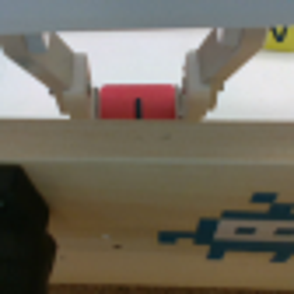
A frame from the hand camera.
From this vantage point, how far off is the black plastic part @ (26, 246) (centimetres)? approximately 11.5 cm
